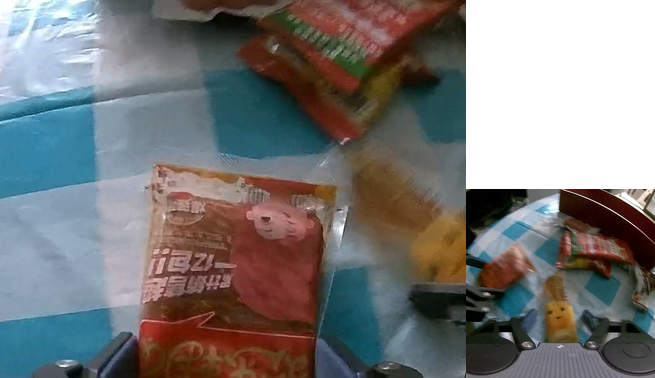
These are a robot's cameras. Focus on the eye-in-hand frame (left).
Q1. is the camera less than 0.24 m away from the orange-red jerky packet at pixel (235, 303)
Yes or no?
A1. Yes.

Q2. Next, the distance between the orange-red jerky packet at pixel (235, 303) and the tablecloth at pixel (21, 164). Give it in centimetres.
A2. 12.1 cm.

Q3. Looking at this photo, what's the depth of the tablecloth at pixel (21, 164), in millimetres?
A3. 187 mm.

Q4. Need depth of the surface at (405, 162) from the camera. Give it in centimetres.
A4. 20.6 cm.

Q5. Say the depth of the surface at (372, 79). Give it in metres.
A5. 0.200 m.

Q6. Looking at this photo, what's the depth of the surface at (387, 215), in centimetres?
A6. 19.1 cm.

